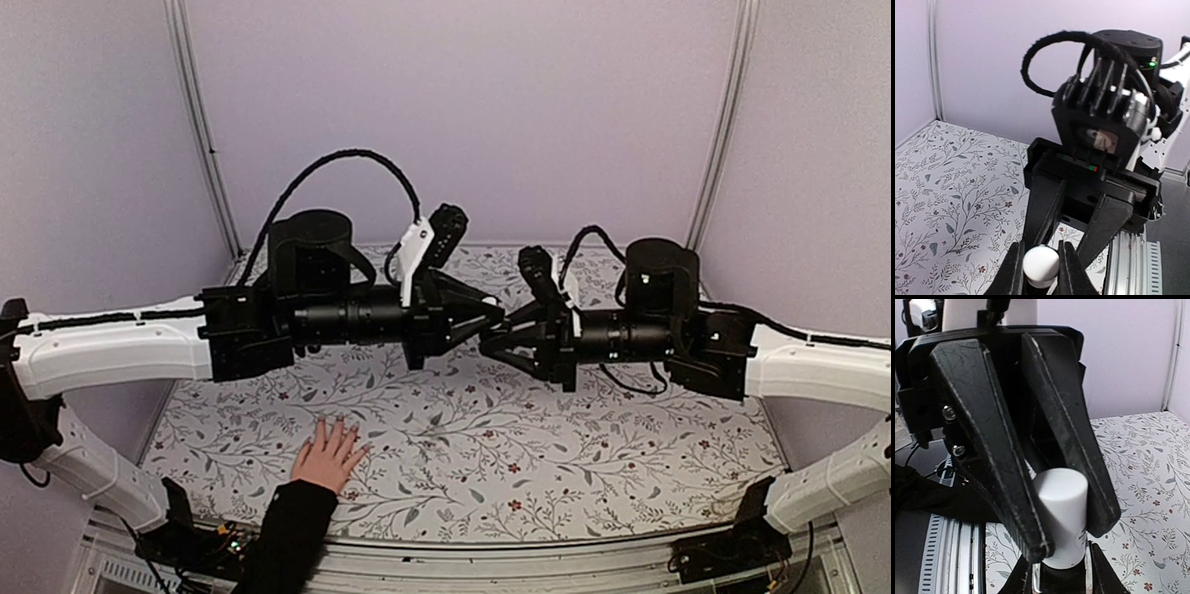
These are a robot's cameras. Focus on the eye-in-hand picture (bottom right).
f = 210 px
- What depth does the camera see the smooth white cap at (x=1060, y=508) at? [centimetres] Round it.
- 5 centimetres.
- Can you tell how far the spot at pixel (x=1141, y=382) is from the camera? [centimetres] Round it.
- 73 centimetres.
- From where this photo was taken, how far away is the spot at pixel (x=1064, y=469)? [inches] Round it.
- 2 inches.
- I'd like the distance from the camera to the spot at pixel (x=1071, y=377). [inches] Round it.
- 3 inches.
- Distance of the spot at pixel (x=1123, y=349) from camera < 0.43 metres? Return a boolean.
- False
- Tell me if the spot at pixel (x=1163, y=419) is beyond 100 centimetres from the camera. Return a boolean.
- False
